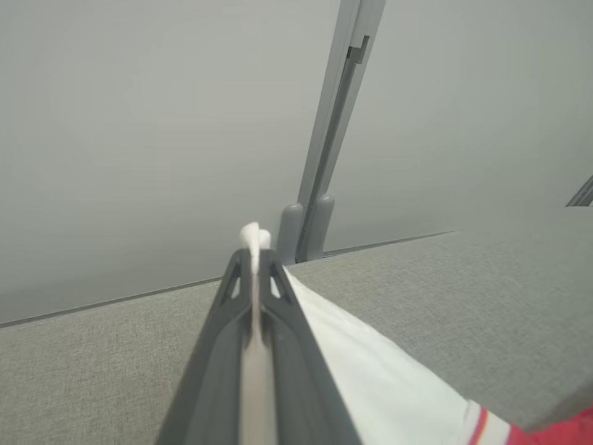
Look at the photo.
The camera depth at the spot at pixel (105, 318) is 191 mm.
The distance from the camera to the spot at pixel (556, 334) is 265 mm.
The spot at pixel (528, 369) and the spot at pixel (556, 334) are 66 mm apart.
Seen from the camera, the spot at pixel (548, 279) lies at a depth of 341 mm.
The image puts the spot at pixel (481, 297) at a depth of 283 mm.
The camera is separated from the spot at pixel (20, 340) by 163 mm.
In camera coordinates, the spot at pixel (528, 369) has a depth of 225 mm.
